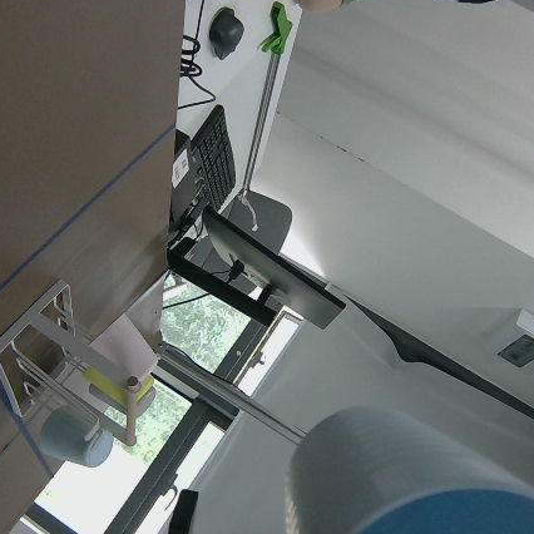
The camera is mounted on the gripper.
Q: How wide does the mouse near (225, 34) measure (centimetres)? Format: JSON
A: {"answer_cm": 5.8}
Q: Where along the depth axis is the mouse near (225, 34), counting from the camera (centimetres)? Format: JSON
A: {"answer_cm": 101.9}
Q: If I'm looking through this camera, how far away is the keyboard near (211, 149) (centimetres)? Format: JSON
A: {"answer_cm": 130.6}
